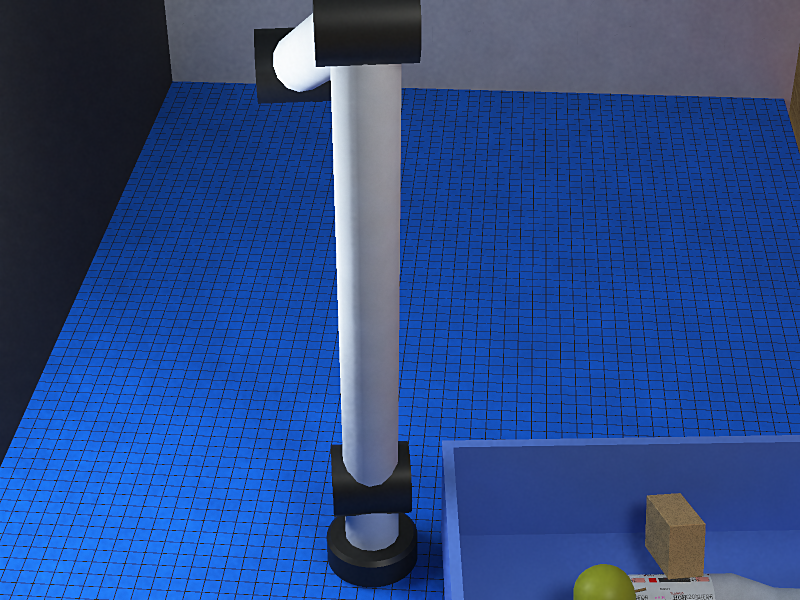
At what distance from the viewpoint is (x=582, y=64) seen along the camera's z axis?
232.4 cm

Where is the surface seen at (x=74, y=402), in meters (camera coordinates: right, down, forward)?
(-0.371, 0.117, 1.724)

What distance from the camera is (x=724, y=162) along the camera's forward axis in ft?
7.115

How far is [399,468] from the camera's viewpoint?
56.12 inches

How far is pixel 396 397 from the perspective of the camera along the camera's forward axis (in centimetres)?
135.7

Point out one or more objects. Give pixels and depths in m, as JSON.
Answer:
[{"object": "box", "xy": [675, 536], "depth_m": 1.389}]

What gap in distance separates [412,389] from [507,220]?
1.284ft

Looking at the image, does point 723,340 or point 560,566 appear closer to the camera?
point 560,566

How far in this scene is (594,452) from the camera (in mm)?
1476

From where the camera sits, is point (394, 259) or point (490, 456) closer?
point (394, 259)

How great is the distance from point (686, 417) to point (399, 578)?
1.347 feet

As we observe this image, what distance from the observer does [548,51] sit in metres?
2.316

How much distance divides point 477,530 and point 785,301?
579 mm

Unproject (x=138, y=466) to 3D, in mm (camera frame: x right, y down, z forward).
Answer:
(-282, 180, 1632)

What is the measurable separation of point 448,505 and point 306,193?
0.800 m

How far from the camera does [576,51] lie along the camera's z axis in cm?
231.3

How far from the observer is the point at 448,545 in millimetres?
1358
